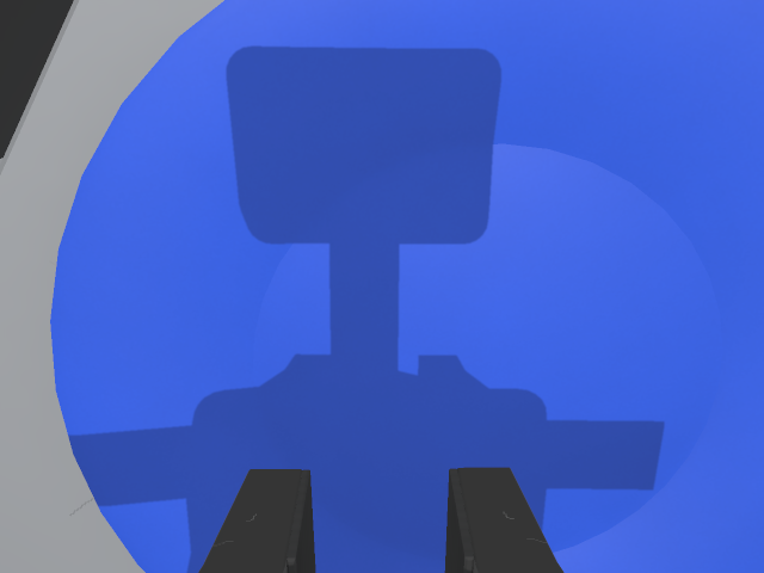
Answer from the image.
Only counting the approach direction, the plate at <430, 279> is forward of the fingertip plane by 64 millimetres.
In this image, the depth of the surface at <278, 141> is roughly 132 millimetres.
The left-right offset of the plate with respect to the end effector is 12 millimetres to the right.
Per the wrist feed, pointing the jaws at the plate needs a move up.
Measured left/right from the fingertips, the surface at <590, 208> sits 49 millimetres to the right.
